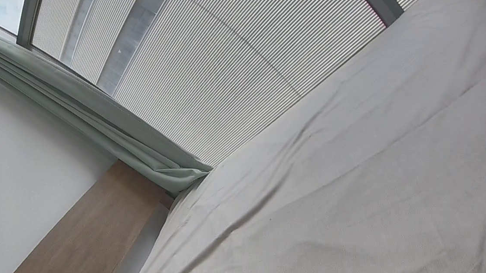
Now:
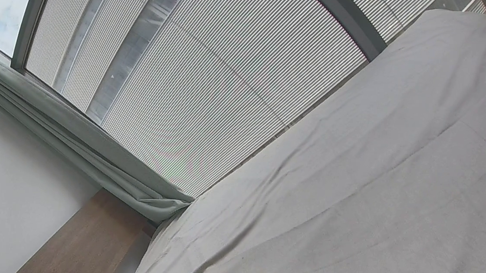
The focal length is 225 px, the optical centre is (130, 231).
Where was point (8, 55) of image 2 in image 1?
[13, 33]
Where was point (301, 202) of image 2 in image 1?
[328, 161]
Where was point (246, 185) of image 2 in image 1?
[267, 149]
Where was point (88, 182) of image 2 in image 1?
[104, 154]
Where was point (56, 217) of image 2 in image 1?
[72, 191]
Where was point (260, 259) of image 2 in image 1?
[289, 219]
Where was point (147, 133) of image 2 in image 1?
[162, 101]
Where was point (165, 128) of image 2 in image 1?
[180, 96]
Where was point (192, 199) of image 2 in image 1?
[210, 168]
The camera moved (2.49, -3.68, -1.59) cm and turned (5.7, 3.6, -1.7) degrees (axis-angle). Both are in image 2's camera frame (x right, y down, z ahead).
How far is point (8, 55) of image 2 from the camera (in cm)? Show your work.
Match in image 1: (13, 33)
Lens distortion: too large to triangulate
Depth by eye ≈ 138.2 cm
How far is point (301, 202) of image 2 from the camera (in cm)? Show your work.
Match in image 1: (328, 161)
Lens distortion: too large to triangulate
Depth by eye ≈ 47.1 cm
